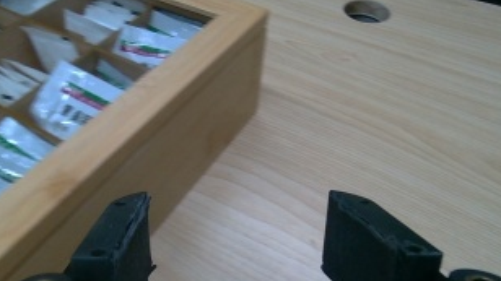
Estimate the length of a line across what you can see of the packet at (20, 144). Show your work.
Physical span ≈ 1.4 cm
Opposite edges: (15, 152), (30, 131)
Span in the image = sqrt((30 - 15)^2 + (152 - 131)^2) = 26 px
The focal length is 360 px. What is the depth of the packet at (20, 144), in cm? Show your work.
Distance from the camera = focal length * physical span / span in the image = 360 * 1.4 / 26 = 19.4 cm
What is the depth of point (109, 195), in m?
0.170
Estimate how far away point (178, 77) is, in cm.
18.6
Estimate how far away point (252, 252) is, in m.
0.222
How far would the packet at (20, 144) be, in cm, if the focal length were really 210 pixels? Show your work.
Distance from the camera = focal length * physical span / span in the image = 210 * 1.4 / 26 = 11.3 cm
